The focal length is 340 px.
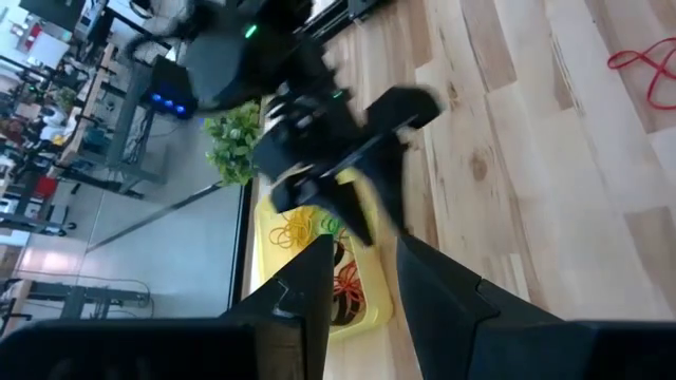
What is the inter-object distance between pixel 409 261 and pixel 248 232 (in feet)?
2.113

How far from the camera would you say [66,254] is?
13.713ft

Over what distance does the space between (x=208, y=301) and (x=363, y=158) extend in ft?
7.900

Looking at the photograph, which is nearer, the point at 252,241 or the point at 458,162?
the point at 458,162

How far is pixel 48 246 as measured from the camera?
13.478ft

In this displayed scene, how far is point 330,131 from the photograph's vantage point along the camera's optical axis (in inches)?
9.61

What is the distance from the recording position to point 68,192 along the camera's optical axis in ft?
15.546

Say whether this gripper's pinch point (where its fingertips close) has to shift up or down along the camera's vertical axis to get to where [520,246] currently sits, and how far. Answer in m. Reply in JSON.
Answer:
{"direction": "down", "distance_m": 0.038}

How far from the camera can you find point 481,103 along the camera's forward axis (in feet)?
1.454

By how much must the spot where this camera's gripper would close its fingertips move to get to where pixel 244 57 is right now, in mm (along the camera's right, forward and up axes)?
(-74, 116, 109)

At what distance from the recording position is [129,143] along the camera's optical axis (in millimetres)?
3532

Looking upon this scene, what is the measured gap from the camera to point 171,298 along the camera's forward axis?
2715 mm

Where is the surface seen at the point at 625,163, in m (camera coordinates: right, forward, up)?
(0.271, 0.321, 0.029)

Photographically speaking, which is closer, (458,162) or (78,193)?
(458,162)

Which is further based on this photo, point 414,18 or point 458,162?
point 414,18

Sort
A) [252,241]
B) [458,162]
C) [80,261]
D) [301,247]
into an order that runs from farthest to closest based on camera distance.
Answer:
1. [80,261]
2. [252,241]
3. [301,247]
4. [458,162]

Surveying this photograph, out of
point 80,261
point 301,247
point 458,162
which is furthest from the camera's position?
point 80,261

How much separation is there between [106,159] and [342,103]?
379.2cm

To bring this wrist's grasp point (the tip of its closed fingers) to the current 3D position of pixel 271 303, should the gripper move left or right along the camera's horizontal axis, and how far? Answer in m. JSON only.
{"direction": "left", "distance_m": 0.023}

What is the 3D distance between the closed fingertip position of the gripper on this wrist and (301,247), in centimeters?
47.8

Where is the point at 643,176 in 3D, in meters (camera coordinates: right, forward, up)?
(0.278, 0.310, 0.015)

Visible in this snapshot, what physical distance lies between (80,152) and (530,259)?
3867 millimetres

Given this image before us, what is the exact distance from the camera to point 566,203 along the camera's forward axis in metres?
0.344

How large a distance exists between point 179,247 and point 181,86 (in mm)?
1740

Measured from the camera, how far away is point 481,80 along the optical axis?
454 mm

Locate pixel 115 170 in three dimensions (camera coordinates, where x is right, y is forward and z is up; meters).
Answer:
(-2.219, 3.347, 0.224)

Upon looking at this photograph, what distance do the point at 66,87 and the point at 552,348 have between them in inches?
166.22
